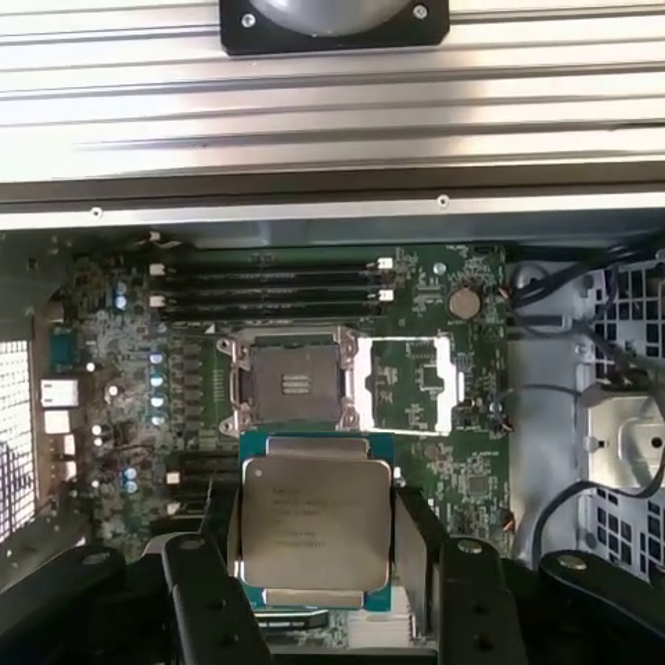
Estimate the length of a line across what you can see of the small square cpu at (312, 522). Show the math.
Real span ≈ 5.0 cm
Edge pixels: (311, 606), (315, 434)
Span in the image = √((315 − 311)² + (606 − 434)²) = 172 px
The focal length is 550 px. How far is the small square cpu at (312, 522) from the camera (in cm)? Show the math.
Distance = focal length × real span / span in the image = 550 × 5.0 / 172 = 16.0 cm
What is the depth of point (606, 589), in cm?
9.6
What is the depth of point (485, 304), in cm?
36.7
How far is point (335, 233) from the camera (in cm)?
32.3
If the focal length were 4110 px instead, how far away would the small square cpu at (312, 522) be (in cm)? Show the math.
Distance = focal length × real span / span in the image = 4110 × 5.0 / 172 = 119.5 cm
